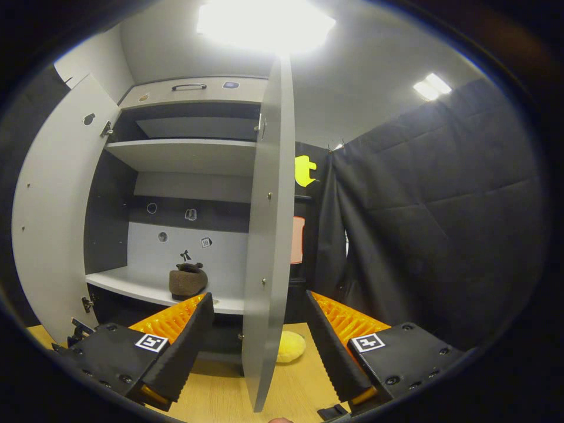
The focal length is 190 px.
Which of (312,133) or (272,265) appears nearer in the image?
(272,265)

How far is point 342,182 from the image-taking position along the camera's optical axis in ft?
4.347

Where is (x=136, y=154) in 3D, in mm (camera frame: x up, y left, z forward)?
(213, 450, 439)

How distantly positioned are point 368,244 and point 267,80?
1040 mm

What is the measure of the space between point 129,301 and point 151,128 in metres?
0.787

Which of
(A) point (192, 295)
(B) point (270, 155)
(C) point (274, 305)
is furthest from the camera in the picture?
(A) point (192, 295)

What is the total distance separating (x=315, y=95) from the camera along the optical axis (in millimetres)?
1317

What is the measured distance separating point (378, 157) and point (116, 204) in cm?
134.4

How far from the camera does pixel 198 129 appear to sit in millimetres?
581

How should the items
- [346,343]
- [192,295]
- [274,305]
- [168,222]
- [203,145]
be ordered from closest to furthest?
[346,343] → [274,305] → [192,295] → [203,145] → [168,222]

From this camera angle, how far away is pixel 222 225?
66.5 centimetres

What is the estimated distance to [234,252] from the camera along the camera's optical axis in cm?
65.9

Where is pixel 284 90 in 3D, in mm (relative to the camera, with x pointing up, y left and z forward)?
(175, -9, 195)

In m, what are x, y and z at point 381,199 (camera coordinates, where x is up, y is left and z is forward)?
(0.080, -0.572, 0.972)

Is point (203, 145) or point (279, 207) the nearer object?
point (279, 207)

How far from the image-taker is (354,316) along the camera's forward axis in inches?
3.93

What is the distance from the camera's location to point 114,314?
0.365 m

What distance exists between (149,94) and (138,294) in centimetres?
68.7

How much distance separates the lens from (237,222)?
678mm

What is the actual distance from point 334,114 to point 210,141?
52.88 inches

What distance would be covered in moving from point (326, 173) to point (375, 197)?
527 millimetres

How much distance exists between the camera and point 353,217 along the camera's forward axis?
1.162 meters

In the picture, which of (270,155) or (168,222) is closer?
(270,155)
